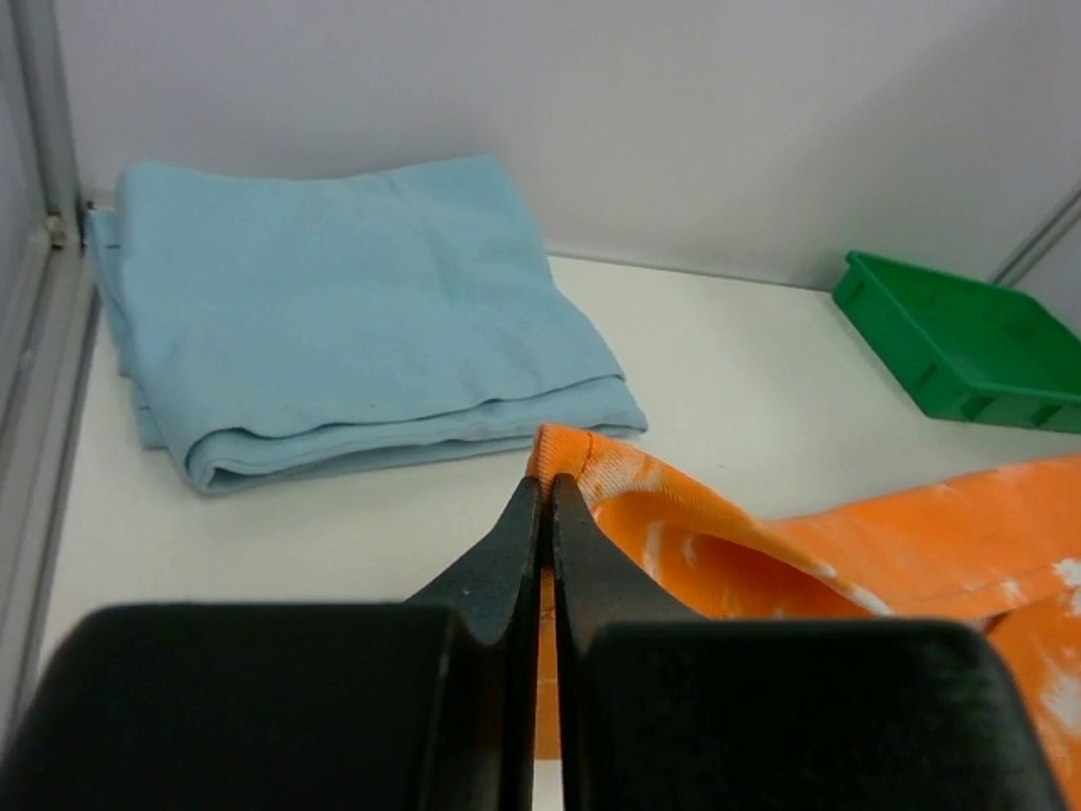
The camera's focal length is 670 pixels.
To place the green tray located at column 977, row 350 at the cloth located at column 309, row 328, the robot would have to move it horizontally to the left in the image.
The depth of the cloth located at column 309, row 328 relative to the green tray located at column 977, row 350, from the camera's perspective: closer.
